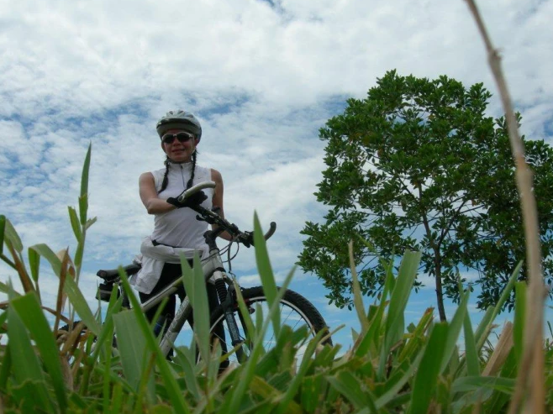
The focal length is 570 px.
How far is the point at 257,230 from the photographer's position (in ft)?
2.33

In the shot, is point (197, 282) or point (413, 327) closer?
point (197, 282)

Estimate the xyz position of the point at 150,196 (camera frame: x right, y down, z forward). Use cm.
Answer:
(-139, -11, 627)

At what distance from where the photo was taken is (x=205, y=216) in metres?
5.73

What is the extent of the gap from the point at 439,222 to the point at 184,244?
11.9m

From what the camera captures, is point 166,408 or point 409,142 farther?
point 409,142

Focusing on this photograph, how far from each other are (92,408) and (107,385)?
0.05 meters

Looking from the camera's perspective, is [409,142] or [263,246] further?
[409,142]

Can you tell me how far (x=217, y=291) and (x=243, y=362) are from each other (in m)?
5.05

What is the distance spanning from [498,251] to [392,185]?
11.9 feet

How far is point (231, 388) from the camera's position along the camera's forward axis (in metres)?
0.74

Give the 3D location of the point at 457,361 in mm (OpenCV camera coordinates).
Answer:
(319, 272, 998)

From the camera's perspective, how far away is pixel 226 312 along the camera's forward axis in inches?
225

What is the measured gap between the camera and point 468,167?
51.3ft

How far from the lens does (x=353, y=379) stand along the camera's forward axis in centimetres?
65

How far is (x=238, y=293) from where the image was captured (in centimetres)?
120

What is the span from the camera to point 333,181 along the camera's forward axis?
54.4 feet

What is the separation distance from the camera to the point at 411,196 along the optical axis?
1650 centimetres

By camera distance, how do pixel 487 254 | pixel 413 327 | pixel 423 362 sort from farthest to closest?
pixel 487 254, pixel 413 327, pixel 423 362

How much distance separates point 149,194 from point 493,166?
12.5 meters

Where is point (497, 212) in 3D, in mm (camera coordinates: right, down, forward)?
(6474, 173, 16635)

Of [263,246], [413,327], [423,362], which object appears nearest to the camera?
[423,362]

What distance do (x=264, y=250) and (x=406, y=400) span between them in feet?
0.87
